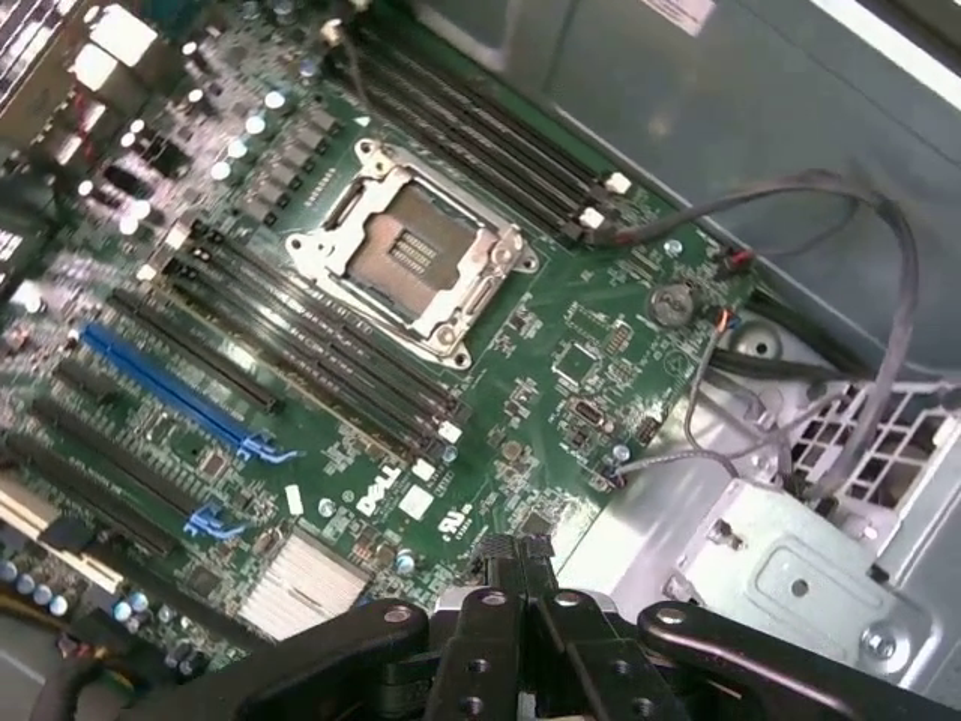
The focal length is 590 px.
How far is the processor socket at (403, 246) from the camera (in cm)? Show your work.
Real size ≈ 8.4 cm
Edge pixels: (338, 201), (486, 304)
Apparent size = √((486 - 338)² + (304 - 201)²) = 180 px
Depth = focal length × real size / apparent size = 590 × 8.4 / 180 = 27.5 cm
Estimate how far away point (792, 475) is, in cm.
27.7
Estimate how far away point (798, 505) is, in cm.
20.3
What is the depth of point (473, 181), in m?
0.281
